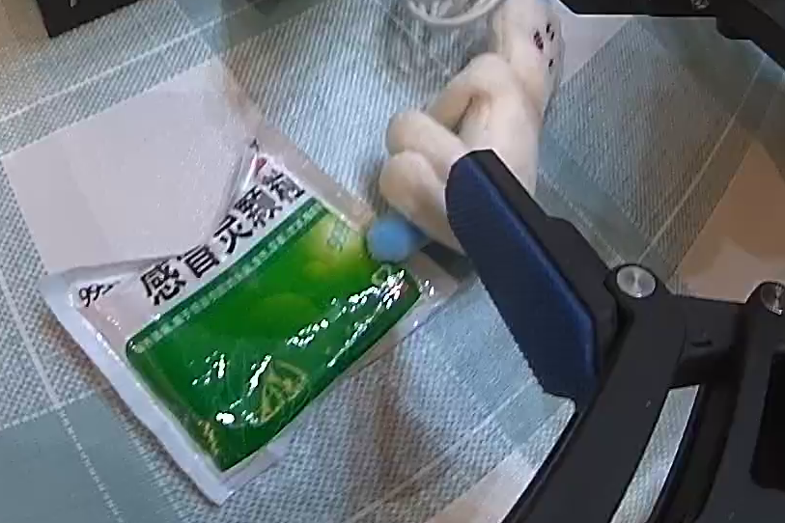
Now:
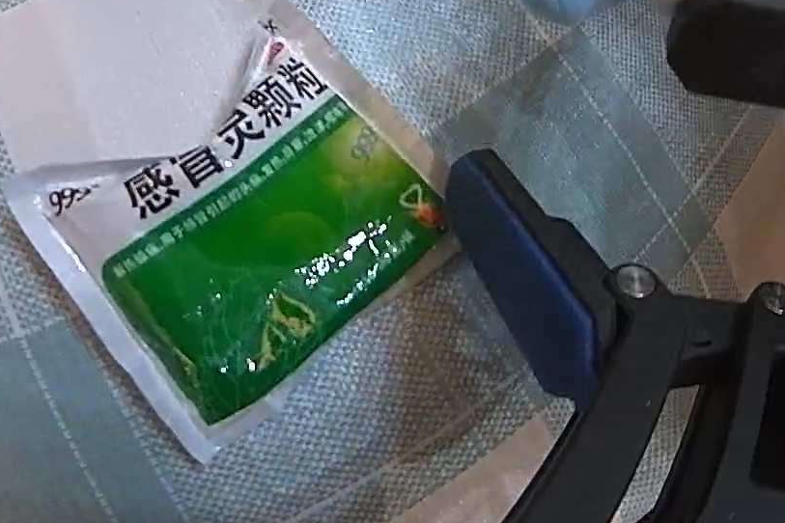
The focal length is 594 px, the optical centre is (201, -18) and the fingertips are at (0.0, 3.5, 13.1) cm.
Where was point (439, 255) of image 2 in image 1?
[413, 319]
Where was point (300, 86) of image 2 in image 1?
[281, 192]
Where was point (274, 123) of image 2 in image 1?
[260, 224]
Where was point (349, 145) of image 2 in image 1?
[324, 237]
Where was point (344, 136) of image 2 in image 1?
[320, 230]
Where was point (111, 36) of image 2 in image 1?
[123, 160]
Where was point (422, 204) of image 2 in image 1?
[392, 280]
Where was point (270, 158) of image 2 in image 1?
[259, 251]
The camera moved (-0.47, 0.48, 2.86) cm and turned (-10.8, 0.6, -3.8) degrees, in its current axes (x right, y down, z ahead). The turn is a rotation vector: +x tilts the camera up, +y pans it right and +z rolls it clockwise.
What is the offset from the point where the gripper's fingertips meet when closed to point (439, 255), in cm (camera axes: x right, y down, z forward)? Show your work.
In image 1: (413, 319)
Lens distortion: large, but it mostly cancels out here
With the camera's turn undone = (413, 319) rotated by (10.8, -0.6, 3.8) degrees = (371, 195)
Disparity in x = 371 - 439 = -68 px
Pixels from centre = 371 - 201 = 170 px
Depth = (focal length * move right - pixels from centre * move ahead) / disparity = (594 * (-0.47) - 170 * 2.86) / (-68) = (-279.18 - 486.2) / (-68) = -765.38 / (-68) = 11.3 cm
Right of the camera ≈ 5.2 cm
Down from the camera ≈ 6.0 cm
Offset = (right, down, depth) - fingertips = (5.2, 6.0, 11.3) - (0.0, 3.5, 13.1) = (5.2, 2.5, -1.8) cm
Would the fingertips close on that exact spot? no
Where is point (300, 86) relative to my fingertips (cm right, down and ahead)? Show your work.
In image 1: (281, 192)
Lens distortion: small
With the camera's turn undone = (281, 192) rotated by (10.8, -0.6, 3.8) degrees = (261, 77)
Disparity in x = 261 - 300 = -39 px
Pixels from centre = 261 - 201 = 60 px
Depth = (focal length * move right - pixels from centre * move ahead) / disparity = (594 * (-0.47) - 60 * 2.86) / (-39) = (-279.18 - 171.6) / (-39) = -450.78 / (-39) = 11.6 cm
Right of the camera = (x - centre x) * depth / focal length = (300 - 201) * 11.6 / 594 = 1.9 cm
Down from the camera = (y - centre y) * depth / focal length = (86 - (-18)) * 11.6 / 594 = 2.0 cm
Offset = (right, down, depth) - fingertips = (1.9, 2.0, 11.6) - (0.0, 3.5, 13.1) = (1.9, -1.5, -1.5) cm
Would the fingertips close on that exact spot? maybe
